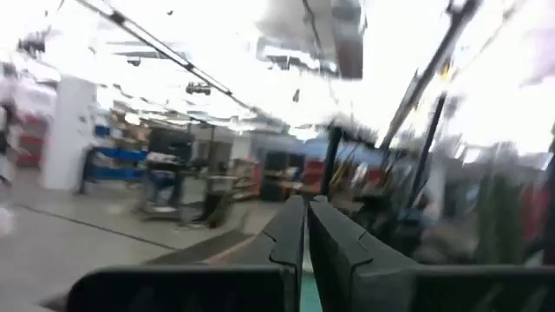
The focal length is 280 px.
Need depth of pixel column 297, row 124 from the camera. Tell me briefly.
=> About 15.6 ft from the camera.
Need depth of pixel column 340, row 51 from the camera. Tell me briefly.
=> About 11.5 ft from the camera.
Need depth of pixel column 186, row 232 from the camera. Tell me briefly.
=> About 10.0 ft from the camera.
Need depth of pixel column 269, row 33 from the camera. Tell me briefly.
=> About 11.4 ft from the camera.
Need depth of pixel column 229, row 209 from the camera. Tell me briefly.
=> About 13.5 ft from the camera.
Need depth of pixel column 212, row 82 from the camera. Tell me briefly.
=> About 14.9 ft from the camera.
